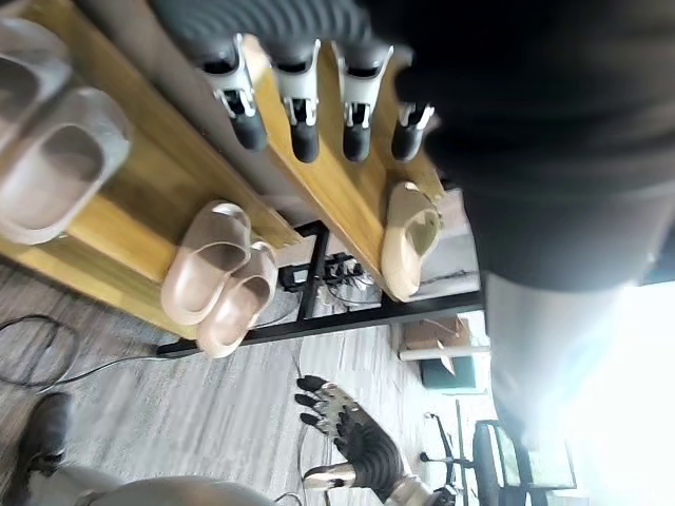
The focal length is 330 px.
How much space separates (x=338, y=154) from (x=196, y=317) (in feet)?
1.172

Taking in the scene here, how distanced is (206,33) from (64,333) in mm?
829

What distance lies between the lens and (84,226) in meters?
0.463

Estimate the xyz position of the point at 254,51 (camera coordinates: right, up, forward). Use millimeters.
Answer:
(-73, 185, 275)

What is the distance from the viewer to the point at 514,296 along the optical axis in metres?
0.079

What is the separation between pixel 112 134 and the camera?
0.461 meters

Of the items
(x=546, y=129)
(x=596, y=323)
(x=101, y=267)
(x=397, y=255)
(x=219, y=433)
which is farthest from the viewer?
(x=219, y=433)

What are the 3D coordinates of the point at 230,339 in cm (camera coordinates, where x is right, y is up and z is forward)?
(-20.8, -12.6, 60.8)

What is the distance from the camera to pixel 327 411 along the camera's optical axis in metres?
0.403

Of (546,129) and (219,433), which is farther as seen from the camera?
(219,433)

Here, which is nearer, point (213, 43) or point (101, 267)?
point (213, 43)

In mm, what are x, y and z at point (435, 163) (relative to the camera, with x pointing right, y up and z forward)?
(20, 24, 73)

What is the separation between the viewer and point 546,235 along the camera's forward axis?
0.065m

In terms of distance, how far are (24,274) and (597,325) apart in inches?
34.61

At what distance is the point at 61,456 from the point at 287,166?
66.4 cm

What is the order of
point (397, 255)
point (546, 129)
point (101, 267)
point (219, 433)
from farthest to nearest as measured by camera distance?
point (219, 433) > point (101, 267) > point (397, 255) > point (546, 129)

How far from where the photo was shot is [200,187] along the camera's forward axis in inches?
24.99

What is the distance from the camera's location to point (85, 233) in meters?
0.464

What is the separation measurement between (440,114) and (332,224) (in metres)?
0.309

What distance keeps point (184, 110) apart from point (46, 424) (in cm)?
61.0

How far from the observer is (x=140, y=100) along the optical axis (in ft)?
1.699

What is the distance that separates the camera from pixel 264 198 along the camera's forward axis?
735 millimetres
